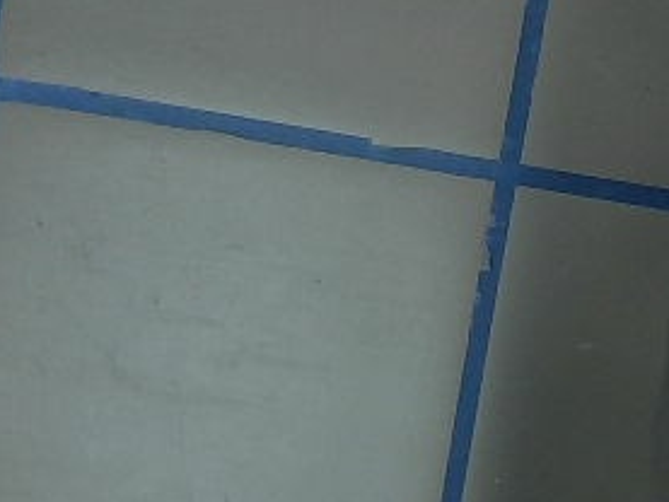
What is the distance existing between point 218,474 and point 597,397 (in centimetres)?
18.4

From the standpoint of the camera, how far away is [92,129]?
0.530 m

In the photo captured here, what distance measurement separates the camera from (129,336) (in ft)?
1.766

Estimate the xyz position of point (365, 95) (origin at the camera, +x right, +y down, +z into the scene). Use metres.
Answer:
(0.015, -0.071, 0.514)

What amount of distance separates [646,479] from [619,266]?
10.3 cm

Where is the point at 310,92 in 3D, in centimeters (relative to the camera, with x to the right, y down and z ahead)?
(-1.1, -7.2, 51.7)

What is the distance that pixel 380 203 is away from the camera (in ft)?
1.701

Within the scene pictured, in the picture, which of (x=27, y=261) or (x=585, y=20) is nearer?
(x=585, y=20)

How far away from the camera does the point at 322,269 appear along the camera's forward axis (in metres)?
0.525

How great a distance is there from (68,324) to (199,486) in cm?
9.8

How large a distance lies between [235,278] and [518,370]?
0.139 meters

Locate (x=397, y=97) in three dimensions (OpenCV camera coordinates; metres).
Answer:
(0.029, -0.070, 0.513)

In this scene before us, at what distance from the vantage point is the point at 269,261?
527mm

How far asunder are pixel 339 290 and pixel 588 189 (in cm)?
12.5

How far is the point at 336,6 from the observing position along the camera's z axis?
51.1 centimetres

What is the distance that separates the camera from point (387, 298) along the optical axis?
0.523m

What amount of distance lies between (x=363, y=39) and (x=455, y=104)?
0.051 m

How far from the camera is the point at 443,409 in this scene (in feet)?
1.722

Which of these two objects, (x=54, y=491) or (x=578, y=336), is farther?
(x=54, y=491)

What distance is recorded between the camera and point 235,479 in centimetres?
53.9
